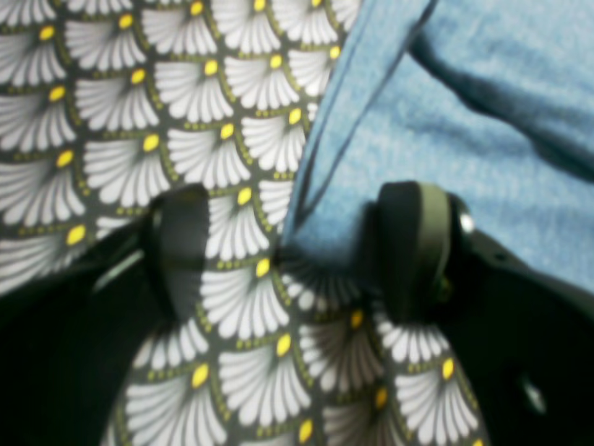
- Tell me which of pixel (112,305) and the T-shirt located at (513,124) is more distant from the lens.
- the T-shirt located at (513,124)
- Pixel (204,279) is how far from the T-shirt located at (513,124)? Roughly is fine.
- 0.15 meters
- Depth estimate for pixel (106,127), please. Roughly is fine.
- 0.12 meters
- depth of pixel (200,382)
Roughly is fine.
- 0.11 meters
- does pixel (420,243) sit further than 0.2 meters away from the lens
Return a boolean.
- false
- Pixel (204,279) or pixel (364,148), farther from camera?
- pixel (364,148)
- Give me the range from the camera to pixel (434,343). Roughly is fine.
- 0.12 meters
